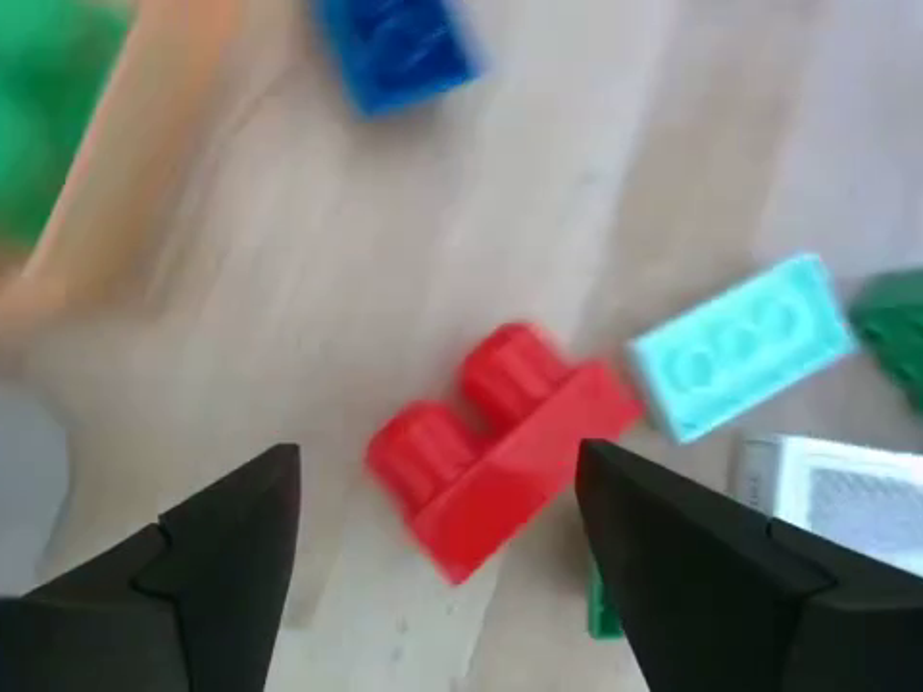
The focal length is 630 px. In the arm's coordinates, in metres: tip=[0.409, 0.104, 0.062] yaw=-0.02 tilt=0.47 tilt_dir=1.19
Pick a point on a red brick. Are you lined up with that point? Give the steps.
Red brick: at (498, 446)
Where the gripper would land: (393, 447)
Error right in the picture ≈ 0.022 m
Error up in the picture ≈ 0.000 m
Picture right, in the arm's axes = (cos(yaw), sin(yaw)) = (cos(-0.02), sin(-0.02)) = (1.000, -0.020)
Picture up, in the arm's axes = (-sin(yaw), cos(yaw)) = (0.020, 1.000)
Move = error right × picture right + error up × picture up = 0.022 × (1.000, -0.020) + 0.000 × (0.020, 1.000) = (0.022, 0.000) m
Target = tip + move = (0.409, 0.104) + (0.022, 0.000) = (0.431, 0.104) m
Length of the move = √(0.022² + 0.000²) = 0.022 m
Lined up (within 0.02 m)? 0.022 ≥ 0.02, so no
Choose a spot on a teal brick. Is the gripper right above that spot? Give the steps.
Teal brick: at (739, 346)
Where the gripper would land: (393, 447)
Error right in the picture ≈ 0.101 m
Error up in the picture ≈ 0.026 m
Picture right, in the arm's axes = (cos(yaw), sin(yaw)) = (cos(-0.02), sin(-0.02)) = (1.000, -0.020)
Picture up, in the arm's axes = (-sin(yaw), cos(yaw)) = (0.020, 1.000)
Move = error right × picture right + error up × picture up = 0.101 × (1.000, -0.020) + 0.026 × (0.020, 1.000) = (0.102, 0.024) m
Target = tip + move = (0.409, 0.104) + (0.102, 0.024) = (0.511, 0.128) m
Length of the move = √(0.102² + 0.024²) = 0.105 m
Lined up (within 0.02 m)? 0.105 ≥ 0.02, so no
